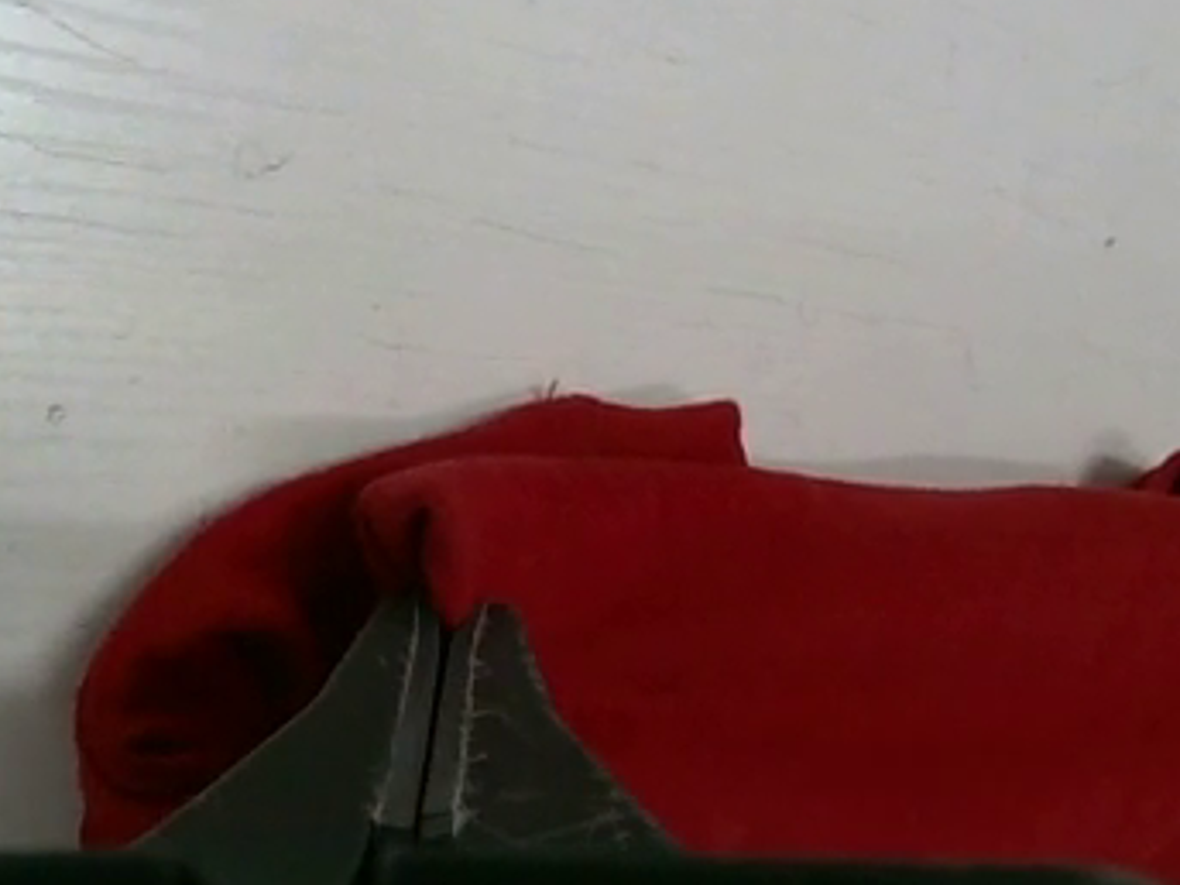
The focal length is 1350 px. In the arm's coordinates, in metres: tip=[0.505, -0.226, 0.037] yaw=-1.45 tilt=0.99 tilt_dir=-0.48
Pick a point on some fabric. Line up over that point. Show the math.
Fabric: pixel (814, 663)
Spot straight below the gripper: (355, 602)
Gap right in the picture ≈ 0.067 m
Gap up in the picture ≈ -0.015 m
Picture right, in the arm's axes = (cos(yaw), sin(yaw)) = (cos(-1.45), sin(-1.45)) = (0.121, -0.993)
Picture up, in the arm's axes = (-sin(yaw), cos(yaw)) = (0.993, 0.121)
Move = gap right × picture right + gap up × picture up = 0.067 × (0.121, -0.993) + (-0.015) × (0.993, 0.121) = (-0.007, -0.068) m
Target = tip + move = (0.505, -0.226) + (-0.007, -0.068) = (0.498, -0.294) m
Length of the move = √((-0.007)² + (-0.068)²) = 0.068 m
Lined up before the move (within 0.02 m)? 0.068 ≥ 0.02, so no
